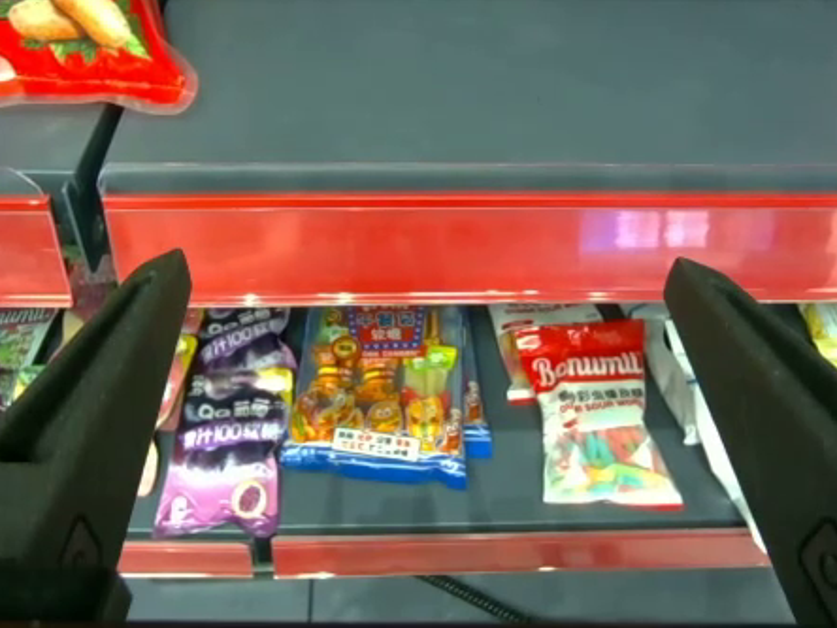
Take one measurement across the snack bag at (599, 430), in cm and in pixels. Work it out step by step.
Real span ≈ 16.7 cm
Opposite edges: (581, 325), (612, 502)
Span in the image = √((612 − 581)² + (502 − 325)²) = 180 px
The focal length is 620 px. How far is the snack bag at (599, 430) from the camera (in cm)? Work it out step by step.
Distance from the camera = focal length × real span ÷ span in the image = 620 × 16.7 ÷ 180 = 57.5 cm
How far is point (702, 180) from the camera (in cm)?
20.5
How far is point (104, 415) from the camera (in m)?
0.09
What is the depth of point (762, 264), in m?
0.22
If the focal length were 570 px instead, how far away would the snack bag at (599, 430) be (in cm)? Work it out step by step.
Distance from the camera = focal length × real span ÷ span in the image = 570 × 16.7 ÷ 180 = 52.9 cm
